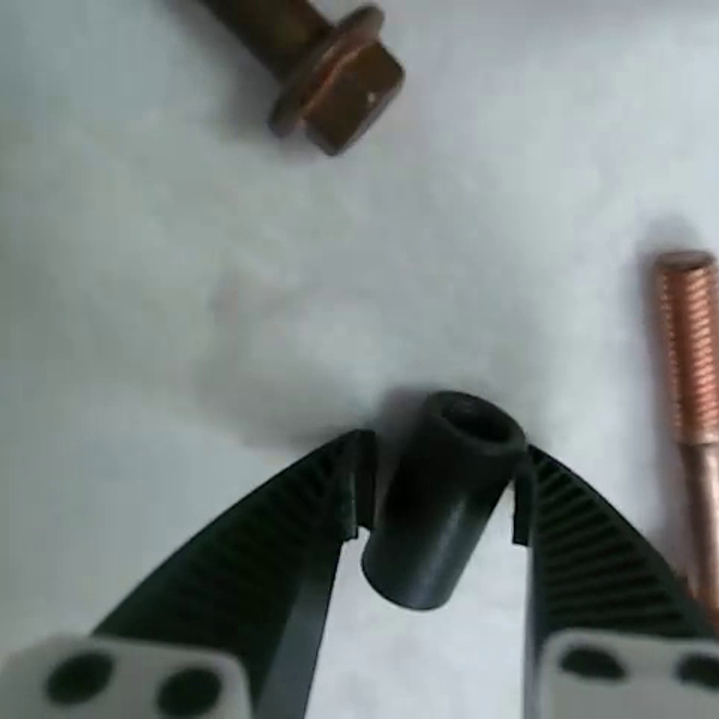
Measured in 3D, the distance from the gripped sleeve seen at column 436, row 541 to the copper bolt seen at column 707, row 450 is 49 mm.
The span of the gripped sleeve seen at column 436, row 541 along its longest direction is 42 mm.
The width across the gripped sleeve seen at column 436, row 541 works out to 19 mm.
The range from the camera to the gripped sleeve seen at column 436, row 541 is 123 mm.
